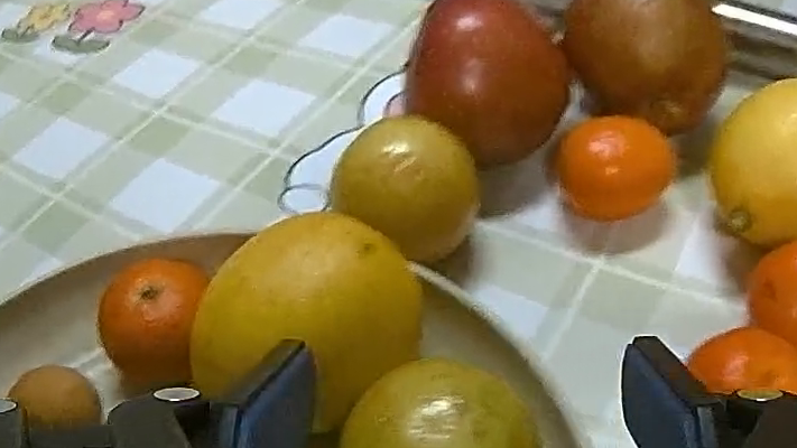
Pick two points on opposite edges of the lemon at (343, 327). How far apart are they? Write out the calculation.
Real span ≈ 5.4 cm
Endpoints: (211, 282), (416, 353)
Span in the image = √((416 - 211)² + (353 - 282)²) = 217 px
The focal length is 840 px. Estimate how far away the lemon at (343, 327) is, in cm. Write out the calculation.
Distance from the camera = focal length · real span / span in the image = 840 · 5.4 / 217 = 20.9 cm
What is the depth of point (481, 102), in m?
0.28
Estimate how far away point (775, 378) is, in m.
0.20
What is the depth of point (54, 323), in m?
0.23
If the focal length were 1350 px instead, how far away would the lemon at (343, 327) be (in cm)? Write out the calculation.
Distance from the camera = focal length · real span / span in the image = 1350 · 5.4 / 217 = 33.6 cm
